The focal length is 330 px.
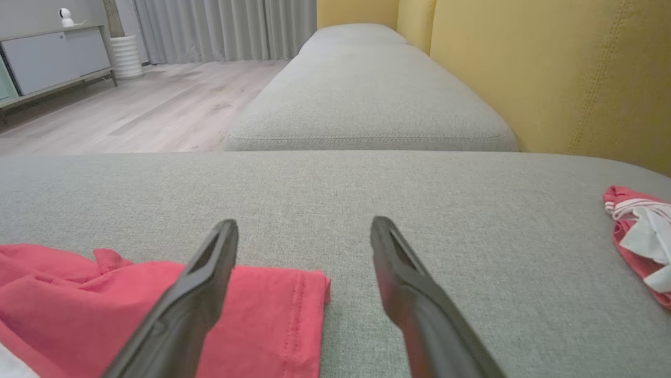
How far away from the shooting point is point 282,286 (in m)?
0.184

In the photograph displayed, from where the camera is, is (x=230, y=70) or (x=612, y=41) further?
(x=230, y=70)

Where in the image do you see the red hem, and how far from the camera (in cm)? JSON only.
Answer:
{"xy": [304, 338], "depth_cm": 16.6}

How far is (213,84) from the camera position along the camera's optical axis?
100.47 inches

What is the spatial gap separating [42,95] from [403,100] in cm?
241.8

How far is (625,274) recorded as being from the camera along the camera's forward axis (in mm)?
234

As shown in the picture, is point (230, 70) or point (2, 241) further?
point (230, 70)

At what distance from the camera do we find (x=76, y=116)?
189.6 cm

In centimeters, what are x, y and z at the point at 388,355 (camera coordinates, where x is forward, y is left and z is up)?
(17.7, -2.8, -9.0)

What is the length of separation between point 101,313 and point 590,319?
26.9 cm

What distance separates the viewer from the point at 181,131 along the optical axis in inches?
63.97

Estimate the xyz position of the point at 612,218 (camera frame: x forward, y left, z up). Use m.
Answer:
(0.293, -0.230, -0.025)

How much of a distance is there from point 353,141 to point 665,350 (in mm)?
469

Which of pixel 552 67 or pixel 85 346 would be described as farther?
pixel 552 67

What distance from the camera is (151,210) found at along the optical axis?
288 millimetres

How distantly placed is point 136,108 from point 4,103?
71.1cm

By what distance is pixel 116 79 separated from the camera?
283.1 centimetres

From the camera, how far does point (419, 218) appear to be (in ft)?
0.929
